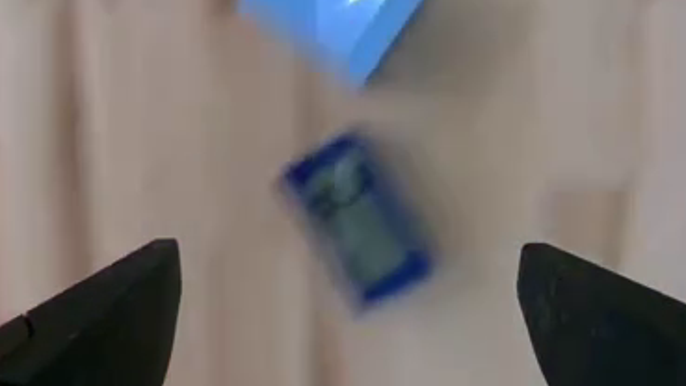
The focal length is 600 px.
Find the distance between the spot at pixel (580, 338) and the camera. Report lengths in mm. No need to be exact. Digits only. 91
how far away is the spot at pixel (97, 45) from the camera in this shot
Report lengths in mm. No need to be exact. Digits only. 243
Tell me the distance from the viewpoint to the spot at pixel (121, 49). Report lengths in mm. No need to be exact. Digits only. 243
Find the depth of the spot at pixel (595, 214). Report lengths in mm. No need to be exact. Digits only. 237
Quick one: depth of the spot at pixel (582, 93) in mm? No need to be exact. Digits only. 234
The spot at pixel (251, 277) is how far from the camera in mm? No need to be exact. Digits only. 247
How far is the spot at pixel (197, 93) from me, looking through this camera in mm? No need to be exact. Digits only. 242
